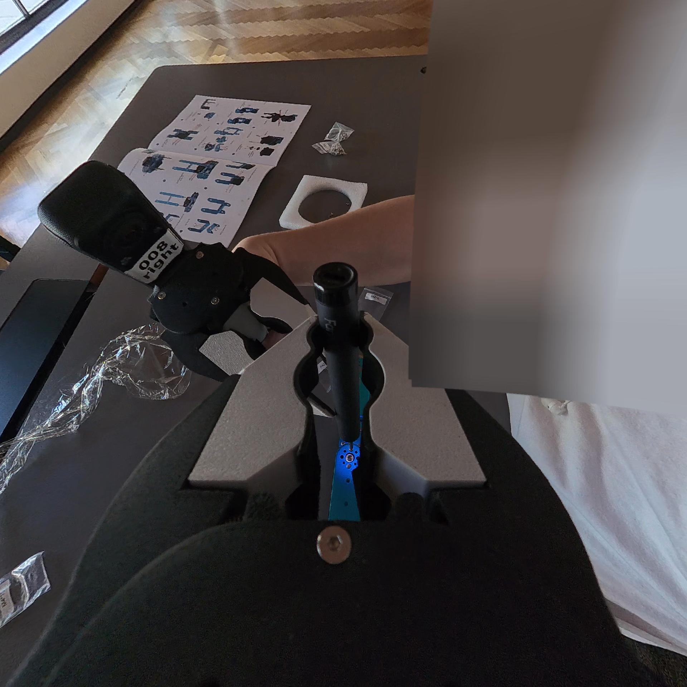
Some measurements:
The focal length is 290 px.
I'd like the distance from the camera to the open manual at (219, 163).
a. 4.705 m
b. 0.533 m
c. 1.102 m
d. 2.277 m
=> b.
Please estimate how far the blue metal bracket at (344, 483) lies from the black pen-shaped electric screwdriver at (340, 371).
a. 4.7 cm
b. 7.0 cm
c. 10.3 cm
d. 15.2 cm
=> d.
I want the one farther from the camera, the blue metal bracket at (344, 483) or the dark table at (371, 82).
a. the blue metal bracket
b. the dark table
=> b.
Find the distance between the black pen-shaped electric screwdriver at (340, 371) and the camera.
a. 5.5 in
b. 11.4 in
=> a.
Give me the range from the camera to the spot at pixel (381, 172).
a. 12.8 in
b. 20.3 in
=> b.
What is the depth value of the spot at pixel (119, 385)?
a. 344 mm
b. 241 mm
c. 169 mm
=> a.
